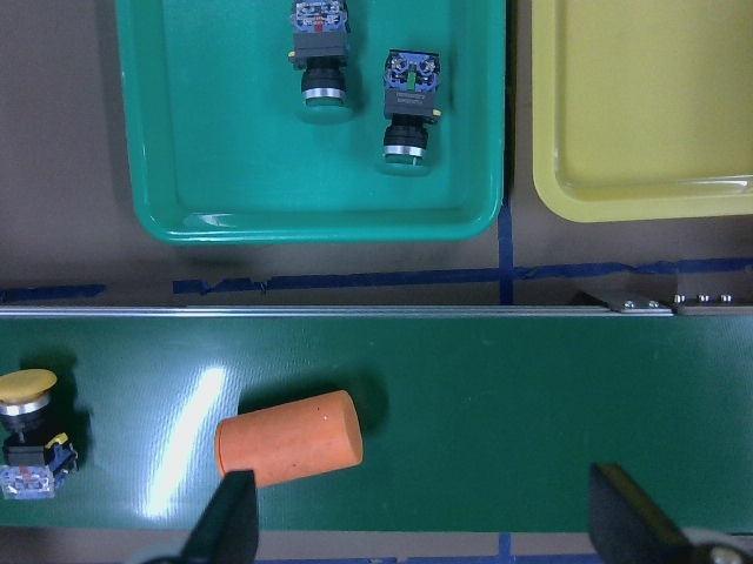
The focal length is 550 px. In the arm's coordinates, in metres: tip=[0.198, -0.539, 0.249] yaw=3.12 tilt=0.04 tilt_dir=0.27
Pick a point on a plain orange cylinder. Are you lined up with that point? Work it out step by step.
Plain orange cylinder: at (307, 437)
Where the gripper would land: (408, 338)
Gap right in the picture ≈ -0.060 m
Gap up in the picture ≈ -0.051 m
Picture right, in the arm's axes = (cos(yaw), sin(yaw)) = (cos(3.12), sin(3.12)) = (-1.000, 0.022)
Picture up, in the arm's axes = (-sin(yaw), cos(yaw)) = (-0.022, -1.000)
Move = gap right * picture right + gap up * picture up = -0.060 * (-1.000, 0.022) + (-0.051) * (-0.022, -1.000) = (0.061, 0.050) m
Goal = tip + move = (0.198, -0.539) + (0.061, 0.050) = (0.259, -0.489) m
Length of the move = sqrt(0.061^2 + 0.050^2) = 0.079 m
Lined up (within 0.02 m)? 0.079 >= 0.02, so no
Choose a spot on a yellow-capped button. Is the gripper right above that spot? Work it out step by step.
Yellow-capped button: at (21, 387)
Where the gripper would land: (408, 338)
Gap right in the picture ≈ -0.237 m
Gap up in the picture ≈ -0.022 m
Picture right, in the arm's axes = (cos(yaw), sin(yaw)) = (cos(3.12), sin(3.12)) = (-1.000, 0.022)
Picture up, in the arm's axes = (-sin(yaw), cos(yaw)) = (-0.022, -1.000)
Move = gap right * picture right + gap up * picture up = -0.237 * (-1.000, 0.022) + (-0.022) * (-0.022, -1.000) = (0.237, 0.017) m
Goal = tip + move = (0.198, -0.539) + (0.237, 0.017) = (0.435, -0.522) m
Length of the move = sqrt(0.237^2 + 0.017^2) = 0.238 m
Lined up (within 0.02 m)? 0.238 >= 0.02, so no
